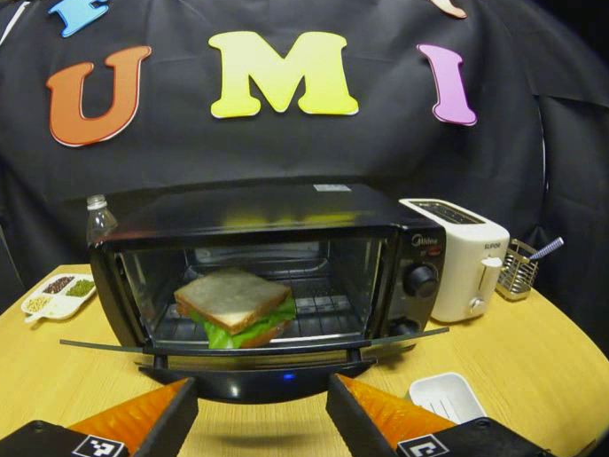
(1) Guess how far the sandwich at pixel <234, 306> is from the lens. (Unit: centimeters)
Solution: 26.5cm.
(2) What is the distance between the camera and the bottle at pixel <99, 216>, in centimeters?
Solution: 33.0cm.
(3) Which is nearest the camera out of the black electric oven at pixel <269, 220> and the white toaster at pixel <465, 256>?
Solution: The black electric oven.
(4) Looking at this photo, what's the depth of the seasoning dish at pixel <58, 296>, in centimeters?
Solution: 36.0cm.
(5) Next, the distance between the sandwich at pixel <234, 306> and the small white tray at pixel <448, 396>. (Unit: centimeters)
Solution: 25.1cm.
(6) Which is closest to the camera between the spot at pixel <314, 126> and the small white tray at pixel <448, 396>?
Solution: The small white tray at pixel <448, 396>.
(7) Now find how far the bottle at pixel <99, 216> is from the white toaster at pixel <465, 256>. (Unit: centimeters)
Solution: 50.0cm.
